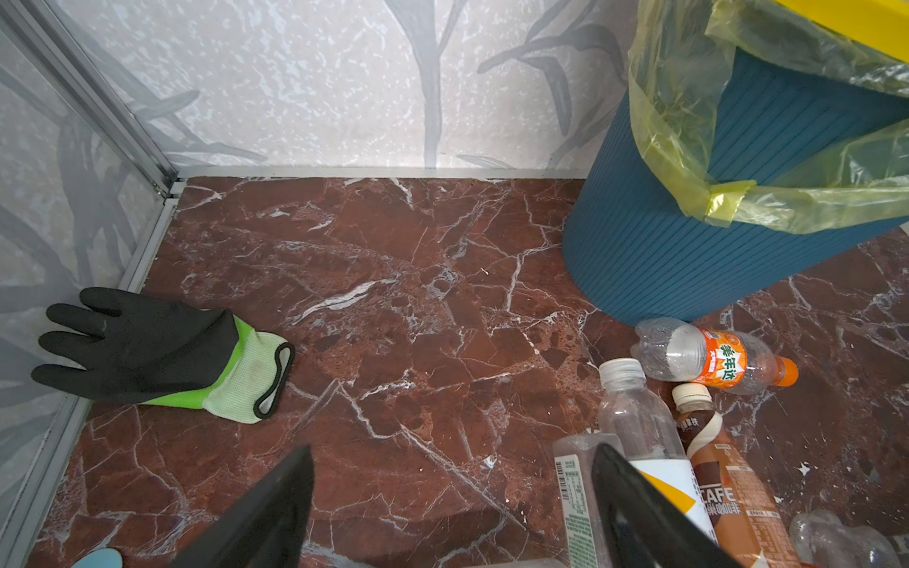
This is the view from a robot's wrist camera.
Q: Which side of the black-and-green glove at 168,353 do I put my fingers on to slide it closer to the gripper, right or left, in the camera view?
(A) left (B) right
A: (A)
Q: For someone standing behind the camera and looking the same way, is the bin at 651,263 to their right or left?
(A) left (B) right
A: (B)
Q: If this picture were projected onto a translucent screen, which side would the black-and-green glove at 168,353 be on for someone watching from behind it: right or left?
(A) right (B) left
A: (A)
